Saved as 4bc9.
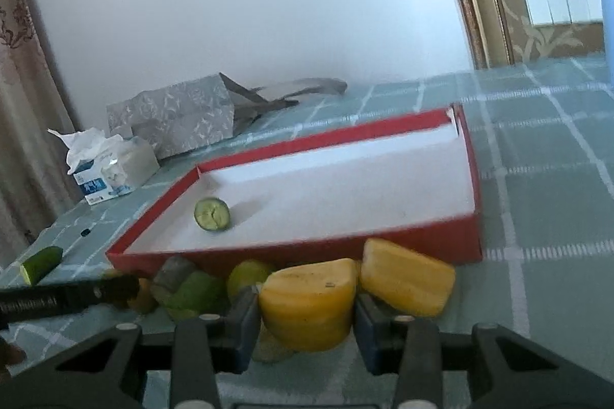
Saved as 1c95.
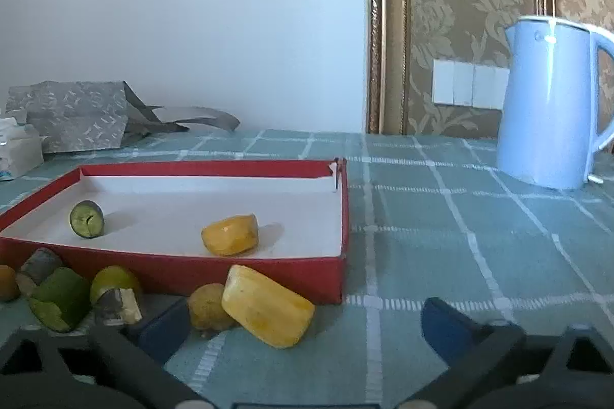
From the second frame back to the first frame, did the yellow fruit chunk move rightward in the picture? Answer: yes
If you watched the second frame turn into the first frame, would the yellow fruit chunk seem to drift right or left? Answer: right
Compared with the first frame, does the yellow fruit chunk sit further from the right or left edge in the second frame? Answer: right
